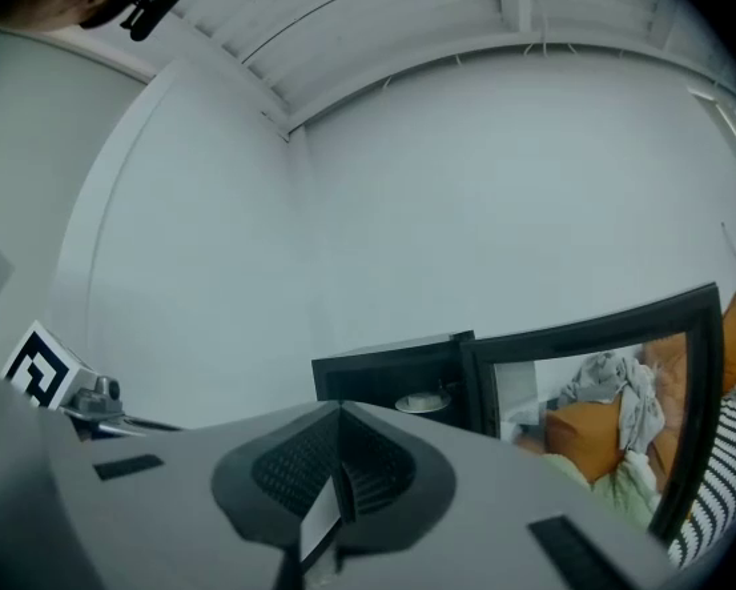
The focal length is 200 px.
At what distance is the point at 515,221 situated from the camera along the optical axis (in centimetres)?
75.2

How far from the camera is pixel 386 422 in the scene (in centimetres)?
8.1

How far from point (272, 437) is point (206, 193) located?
3.220 ft

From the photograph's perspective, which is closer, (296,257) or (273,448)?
(273,448)

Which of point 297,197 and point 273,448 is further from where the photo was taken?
point 297,197

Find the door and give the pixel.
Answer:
(612, 366)

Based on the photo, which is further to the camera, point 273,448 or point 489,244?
point 489,244

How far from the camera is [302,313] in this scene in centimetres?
97.2

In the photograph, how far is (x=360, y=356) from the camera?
1.445 feet

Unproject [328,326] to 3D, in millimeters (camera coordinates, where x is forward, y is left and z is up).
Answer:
(988, 200, -161)

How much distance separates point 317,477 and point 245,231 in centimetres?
96.1

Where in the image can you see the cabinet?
(394, 376)

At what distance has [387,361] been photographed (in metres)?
0.42

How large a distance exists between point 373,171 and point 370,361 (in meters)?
1.04

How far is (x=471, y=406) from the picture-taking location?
289 mm

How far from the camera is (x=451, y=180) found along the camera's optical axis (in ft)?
2.87

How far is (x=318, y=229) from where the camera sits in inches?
43.69

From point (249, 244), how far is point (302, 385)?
26.95 inches

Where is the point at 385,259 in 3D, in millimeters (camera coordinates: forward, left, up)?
(954, -83, 171)
